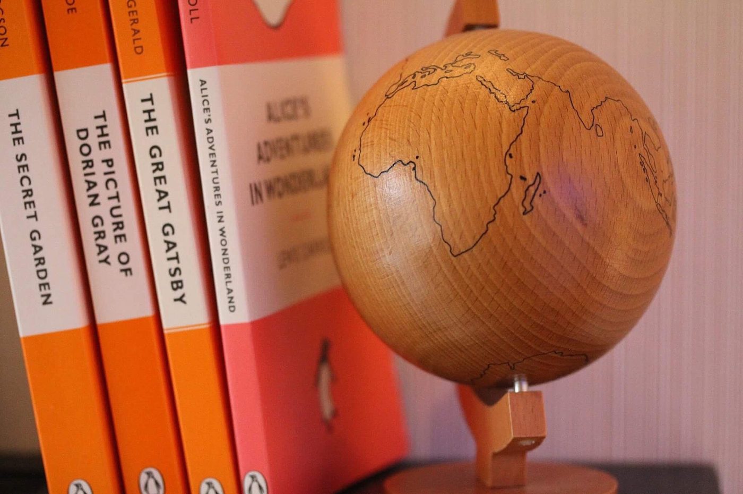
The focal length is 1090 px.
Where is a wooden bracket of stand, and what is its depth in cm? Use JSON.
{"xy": [503, 434], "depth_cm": 28.1}
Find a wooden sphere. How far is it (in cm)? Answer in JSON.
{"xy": [501, 208], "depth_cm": 25.5}
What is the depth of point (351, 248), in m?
0.28
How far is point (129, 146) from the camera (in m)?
0.30
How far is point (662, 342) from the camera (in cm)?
35.6
